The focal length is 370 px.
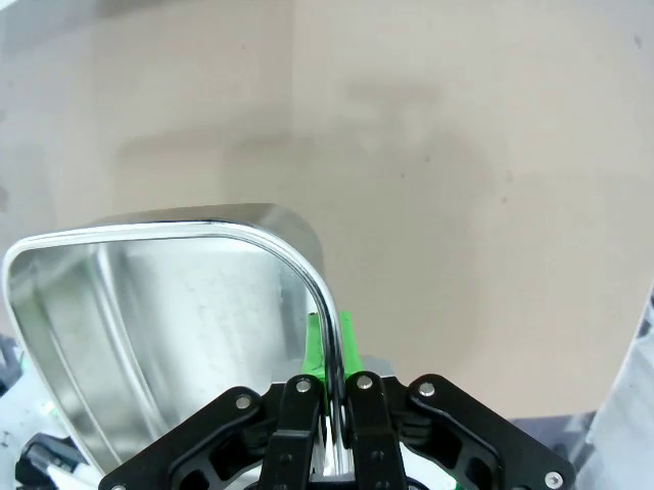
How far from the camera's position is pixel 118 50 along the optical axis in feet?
1.008

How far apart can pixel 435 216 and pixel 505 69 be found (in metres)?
0.153

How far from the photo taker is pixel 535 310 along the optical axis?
34.6 cm

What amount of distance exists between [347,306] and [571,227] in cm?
24.2

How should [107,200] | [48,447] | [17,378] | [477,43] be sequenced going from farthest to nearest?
1. [17,378]
2. [48,447]
3. [107,200]
4. [477,43]

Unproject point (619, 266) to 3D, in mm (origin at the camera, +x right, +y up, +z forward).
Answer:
(320, -16, 318)

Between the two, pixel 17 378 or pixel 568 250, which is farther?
pixel 17 378

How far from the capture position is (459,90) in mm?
291

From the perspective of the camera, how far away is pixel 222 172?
338 millimetres

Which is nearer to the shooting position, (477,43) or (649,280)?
(477,43)

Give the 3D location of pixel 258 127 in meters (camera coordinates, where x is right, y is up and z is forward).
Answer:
(-0.064, 0.115, 0.321)

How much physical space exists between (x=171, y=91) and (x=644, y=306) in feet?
1.901

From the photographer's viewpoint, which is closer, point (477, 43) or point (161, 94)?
point (477, 43)

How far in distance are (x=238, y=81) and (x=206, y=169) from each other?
3.55 inches

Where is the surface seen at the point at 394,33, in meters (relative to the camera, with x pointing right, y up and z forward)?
(0.058, 0.192, 0.281)

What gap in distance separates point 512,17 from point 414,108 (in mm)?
135

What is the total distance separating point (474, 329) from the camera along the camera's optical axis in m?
0.360

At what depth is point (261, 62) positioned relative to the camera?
30.2cm

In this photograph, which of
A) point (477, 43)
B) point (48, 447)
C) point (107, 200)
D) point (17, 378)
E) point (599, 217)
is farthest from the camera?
point (17, 378)

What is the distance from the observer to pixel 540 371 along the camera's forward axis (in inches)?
14.46

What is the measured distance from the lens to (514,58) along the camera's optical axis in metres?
0.274

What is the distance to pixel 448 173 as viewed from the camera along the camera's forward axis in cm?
31.5

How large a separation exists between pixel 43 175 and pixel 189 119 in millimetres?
229
